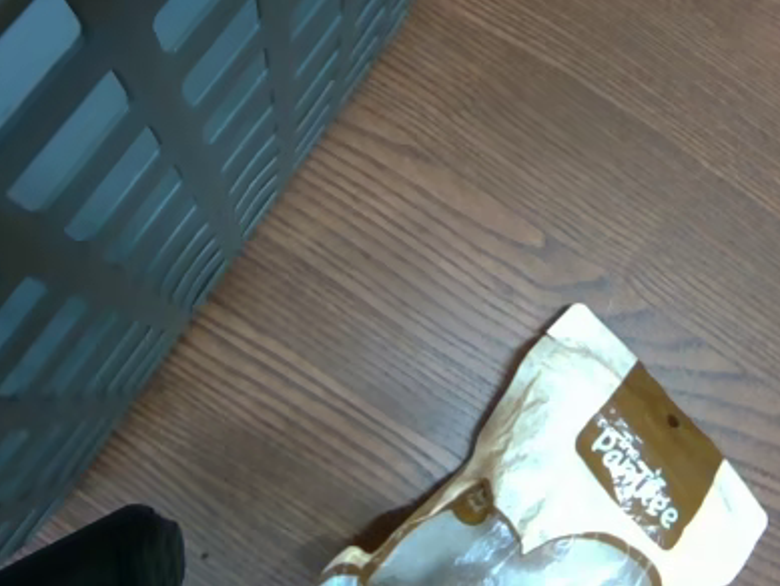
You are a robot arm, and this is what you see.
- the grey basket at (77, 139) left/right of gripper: left
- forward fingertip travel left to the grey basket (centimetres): 4.1
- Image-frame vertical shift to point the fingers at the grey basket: up
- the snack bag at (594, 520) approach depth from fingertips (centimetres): 15.2
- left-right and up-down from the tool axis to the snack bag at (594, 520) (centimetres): 5.1 right / 14.0 down
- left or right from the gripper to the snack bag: right
